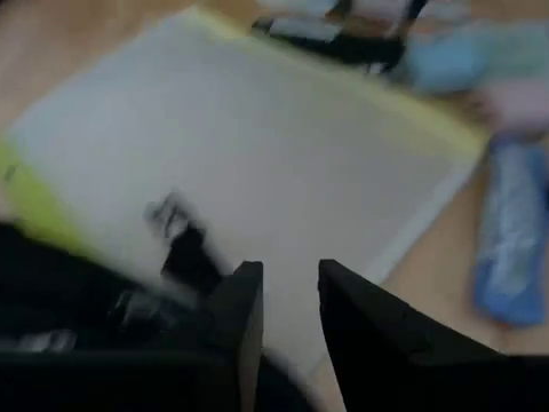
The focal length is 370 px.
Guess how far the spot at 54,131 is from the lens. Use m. 0.323 m
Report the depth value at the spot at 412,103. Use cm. 31.6 cm
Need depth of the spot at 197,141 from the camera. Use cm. 30.4 cm
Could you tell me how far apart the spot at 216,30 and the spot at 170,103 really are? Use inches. 4.6 in
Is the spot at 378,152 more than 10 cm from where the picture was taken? Yes
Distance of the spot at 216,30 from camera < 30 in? Yes
